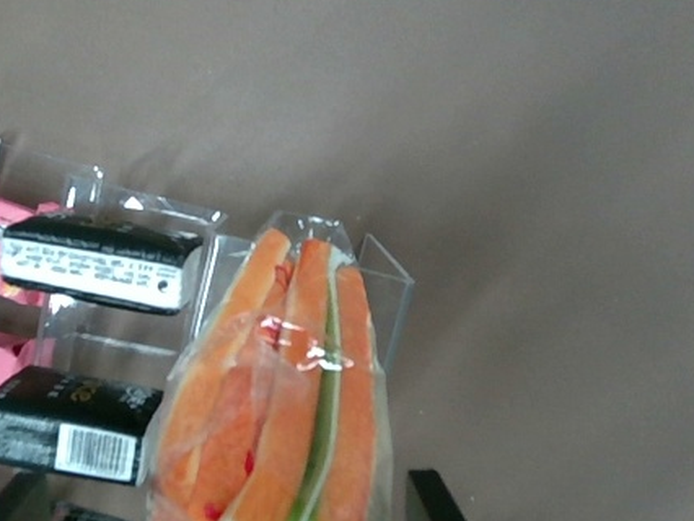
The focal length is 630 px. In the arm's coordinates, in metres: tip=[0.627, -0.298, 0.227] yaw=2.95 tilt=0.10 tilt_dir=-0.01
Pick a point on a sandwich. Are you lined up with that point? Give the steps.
Sandwich: at (274, 427)
Going straight down, the gripper lands at: (233, 478)
Offset right in the picture ≈ 0.010 m
Offset up in the picture ≈ 0.014 m
Picture right, in the arm's axes = (cos(yaw), sin(yaw)) = (cos(2.95), sin(2.95)) = (-0.982, 0.190)
Picture up, in the arm's axes = (-sin(yaw), cos(yaw)) = (-0.190, -0.982)
Move = offset right · picture right + offset up · picture up = 0.010 · (-0.982, 0.190) + 0.014 · (-0.190, -0.982) = (-0.012, -0.012) m
Target = tip + move = (0.627, -0.298) + (-0.012, -0.012) = (0.615, -0.310) m
Length of the move = √((-0.012)² + (-0.012)²) = 0.017 m
Lined up (within 0.02 m)? 0.017 < 0.02, so yes
